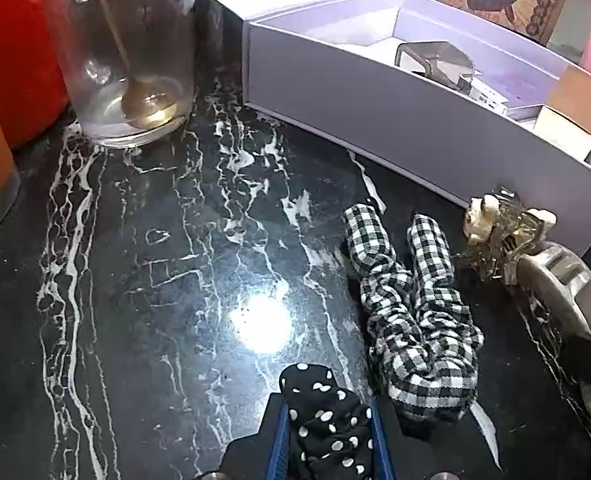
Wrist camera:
(1) Quick sanity check: the black polka-dot scrunchie at 334,448 more than 180 millimeters out from the camera? (yes/no)
Solution: No.
(2) Along the camera's optical axis, how much farther is the point at 483,92 than the point at 356,318 (millimetres)?
Solution: 117 millimeters.
(3) Estimate the distance from the camera to the checkered scrunchie at 416,312. [millimetres]
Solution: 136 millimeters.
(4) Less than 100 millimeters between the lens and the point at 378,167? (yes/no)
Solution: No.
(5) Please report the distance between the lens and the point at 40,190. [millimetres]
Solution: 193 millimeters.
